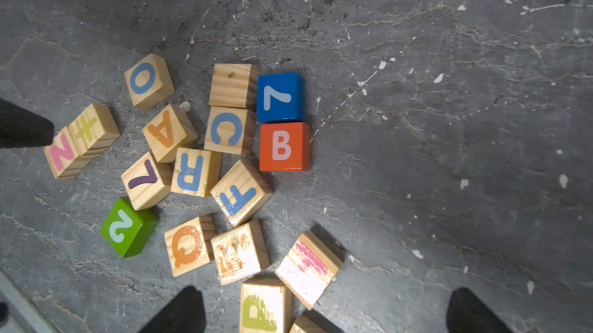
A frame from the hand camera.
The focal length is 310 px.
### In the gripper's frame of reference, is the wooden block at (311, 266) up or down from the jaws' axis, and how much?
Down: 6.5 centimetres.

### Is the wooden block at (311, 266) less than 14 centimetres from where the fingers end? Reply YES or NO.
YES.

